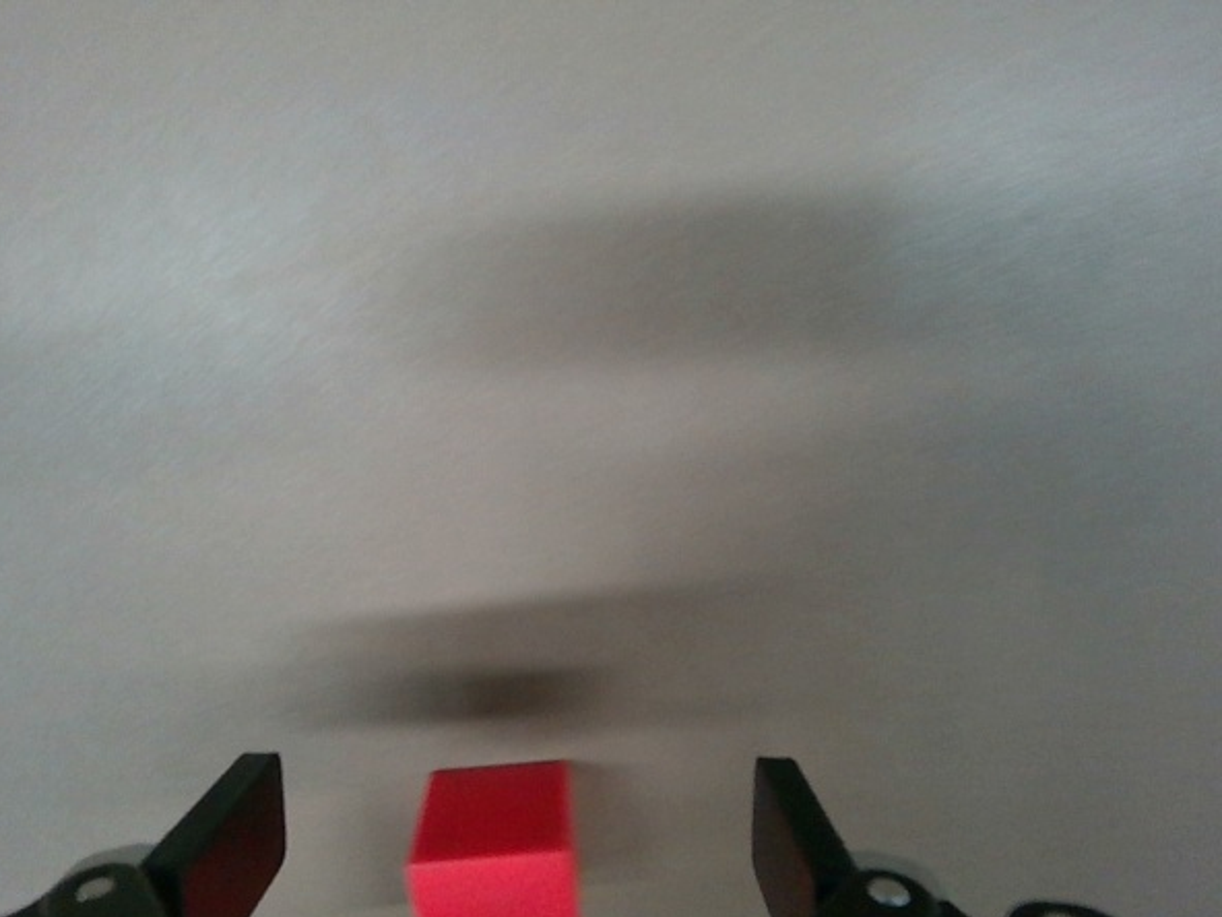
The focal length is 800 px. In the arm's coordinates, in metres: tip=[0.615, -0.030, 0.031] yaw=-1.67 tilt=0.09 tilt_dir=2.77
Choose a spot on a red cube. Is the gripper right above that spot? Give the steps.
Red cube: at (498, 874)
Where the gripper would land: (529, 731)
Offset right in the image ≈ -0.005 m
Offset up in the image ≈ -0.015 m
Image right, in the arm's axes = (cos(yaw), sin(yaw)) = (cos(-1.67), sin(-1.67)) = (-0.099, -0.995)
Image up, in the arm's axes = (-sin(yaw), cos(yaw)) = (0.995, -0.099)
Move = offset right × image right + offset up × image up = -0.005 × (-0.099, -0.995) + (-0.015) × (0.995, -0.099) = (-0.014, 0.006) m
Target = tip + move = (0.615, -0.030) + (-0.014, 0.006) = (0.601, -0.024) m
Distance to move = √((-0.014)² + 0.006²) = 0.015 m
Lined up (within 0.02 m)? 0.015 < 0.02, so yes
